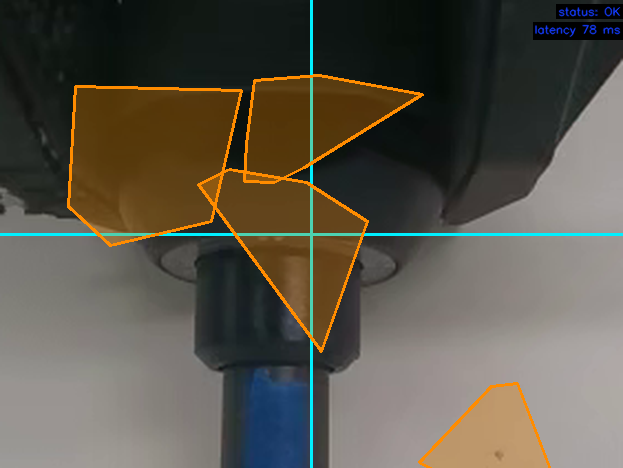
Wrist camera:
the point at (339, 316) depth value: 8.6 centimetres
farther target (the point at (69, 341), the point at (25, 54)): the point at (69, 341)
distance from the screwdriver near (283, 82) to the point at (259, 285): 1.9 centimetres
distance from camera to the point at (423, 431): 9.3 centimetres
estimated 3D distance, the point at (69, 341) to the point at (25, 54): 3.6 centimetres
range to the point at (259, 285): 8.3 centimetres
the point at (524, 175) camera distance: 8.2 centimetres
